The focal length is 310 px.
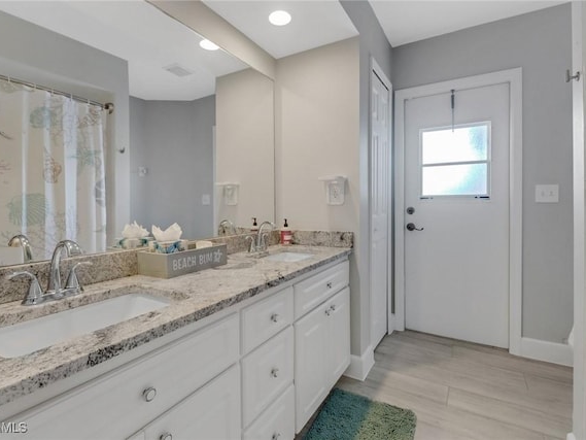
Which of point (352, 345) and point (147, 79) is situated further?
point (352, 345)

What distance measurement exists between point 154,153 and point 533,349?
2832 mm

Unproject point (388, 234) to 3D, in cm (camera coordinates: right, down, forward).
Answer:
(82, 12, 273)

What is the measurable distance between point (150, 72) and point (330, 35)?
116cm

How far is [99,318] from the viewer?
3.33 feet

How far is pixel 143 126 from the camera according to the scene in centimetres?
137

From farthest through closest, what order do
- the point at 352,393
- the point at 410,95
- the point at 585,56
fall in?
the point at 410,95 → the point at 352,393 → the point at 585,56

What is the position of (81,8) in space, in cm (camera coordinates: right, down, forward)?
(-79, -79, 115)

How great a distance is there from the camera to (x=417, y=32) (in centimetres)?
251

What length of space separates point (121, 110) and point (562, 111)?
272 centimetres

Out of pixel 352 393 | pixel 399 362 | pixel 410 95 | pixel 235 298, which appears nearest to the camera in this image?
pixel 235 298

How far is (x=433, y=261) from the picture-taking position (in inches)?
105

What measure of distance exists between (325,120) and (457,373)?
1.91 metres

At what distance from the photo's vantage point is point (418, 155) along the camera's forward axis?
2.70 meters

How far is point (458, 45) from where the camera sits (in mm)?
2515

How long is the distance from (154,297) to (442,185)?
7.77ft

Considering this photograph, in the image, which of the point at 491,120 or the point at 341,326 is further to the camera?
the point at 491,120

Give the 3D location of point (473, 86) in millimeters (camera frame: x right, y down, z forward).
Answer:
(1398, -1041, 2470)

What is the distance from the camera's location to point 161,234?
136 cm

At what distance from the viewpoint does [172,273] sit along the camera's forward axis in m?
1.25

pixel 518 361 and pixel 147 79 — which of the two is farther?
pixel 518 361

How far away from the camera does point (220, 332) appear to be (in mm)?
969

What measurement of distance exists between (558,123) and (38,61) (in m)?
2.92
